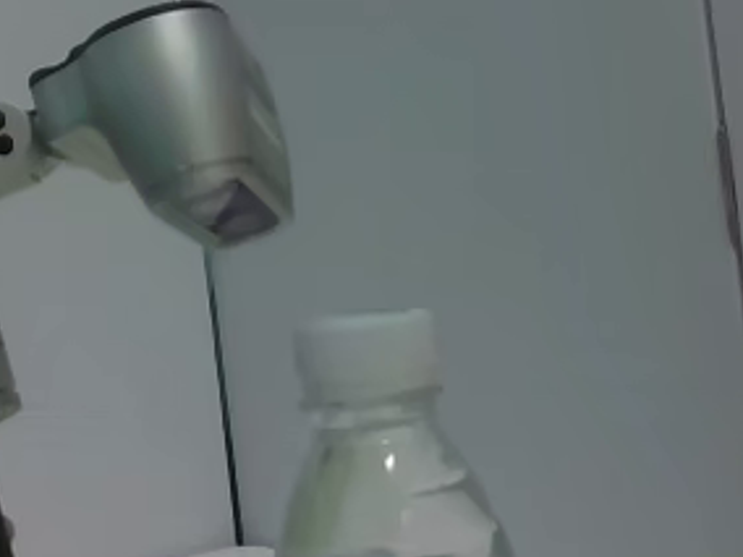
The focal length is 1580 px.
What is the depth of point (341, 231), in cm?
83.2
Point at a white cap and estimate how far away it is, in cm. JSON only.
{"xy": [367, 359], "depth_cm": 34.1}
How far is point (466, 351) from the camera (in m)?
0.760
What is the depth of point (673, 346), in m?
0.659
